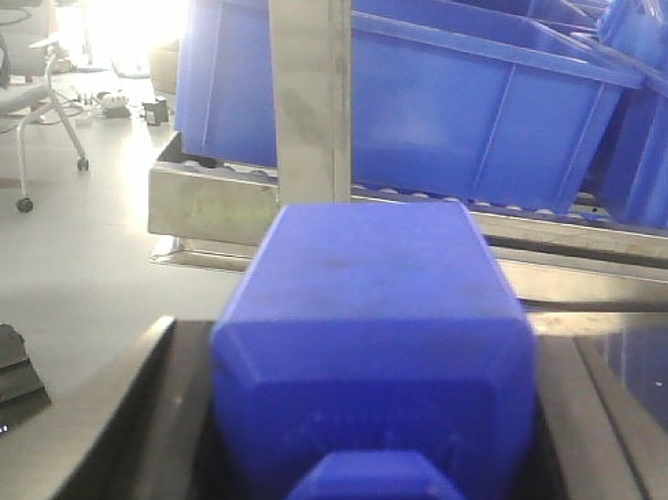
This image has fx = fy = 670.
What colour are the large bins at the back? The large bins at the back are blue.
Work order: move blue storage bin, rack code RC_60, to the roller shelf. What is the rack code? RC_60
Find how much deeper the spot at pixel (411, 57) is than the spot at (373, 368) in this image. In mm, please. 557mm
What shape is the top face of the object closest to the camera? Its top face looks like a trapezoid, narrower at the far end.
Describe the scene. A blue, angular object fills the lower middle of the view, close to the camera. Behind it, large blue plastic bins sit on a metal rack with rollers. To the left there is a grey floor with part of a wheeled chair and some bright light in the background.
